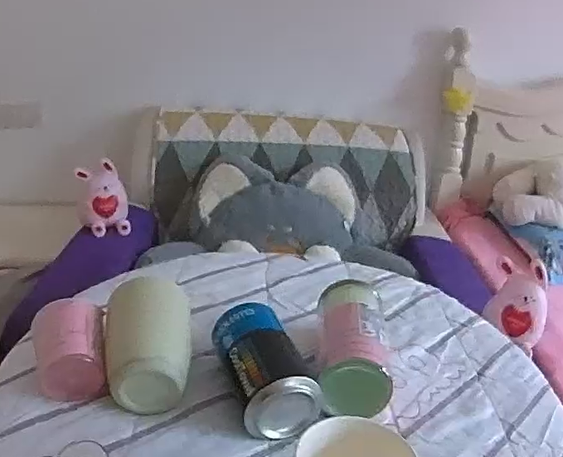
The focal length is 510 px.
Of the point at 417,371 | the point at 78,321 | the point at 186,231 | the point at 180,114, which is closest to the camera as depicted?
the point at 78,321

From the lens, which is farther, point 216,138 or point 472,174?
point 472,174

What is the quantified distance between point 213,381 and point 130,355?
0.293 feet

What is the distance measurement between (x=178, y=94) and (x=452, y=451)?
4.026ft

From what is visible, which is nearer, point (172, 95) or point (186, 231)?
point (186, 231)

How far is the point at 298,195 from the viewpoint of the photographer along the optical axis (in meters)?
1.15

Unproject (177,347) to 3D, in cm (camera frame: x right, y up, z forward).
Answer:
(-8.2, -9.4, 39.1)

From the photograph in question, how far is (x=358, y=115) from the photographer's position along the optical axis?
1.41 meters

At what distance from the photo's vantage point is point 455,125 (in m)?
1.37

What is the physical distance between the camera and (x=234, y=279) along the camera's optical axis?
2.002 ft

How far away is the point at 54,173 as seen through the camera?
4.799 feet

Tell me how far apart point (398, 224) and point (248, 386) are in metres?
0.96

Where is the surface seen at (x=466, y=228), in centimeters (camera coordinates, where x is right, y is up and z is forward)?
(50.3, 1.8, 132.5)

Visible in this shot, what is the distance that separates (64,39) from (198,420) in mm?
1296

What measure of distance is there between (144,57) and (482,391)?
4.026 feet

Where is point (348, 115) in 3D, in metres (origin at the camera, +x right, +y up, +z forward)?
(0.197, 0.317, 1.414)

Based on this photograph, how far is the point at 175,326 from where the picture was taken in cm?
40.7

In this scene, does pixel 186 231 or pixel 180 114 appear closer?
pixel 186 231

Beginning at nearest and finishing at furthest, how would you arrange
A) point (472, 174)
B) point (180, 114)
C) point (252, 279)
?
point (252, 279) → point (180, 114) → point (472, 174)

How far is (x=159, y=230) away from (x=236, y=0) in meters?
0.66

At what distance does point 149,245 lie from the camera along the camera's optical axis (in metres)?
1.13

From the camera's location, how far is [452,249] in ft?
3.86

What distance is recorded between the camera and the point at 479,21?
51.64 inches
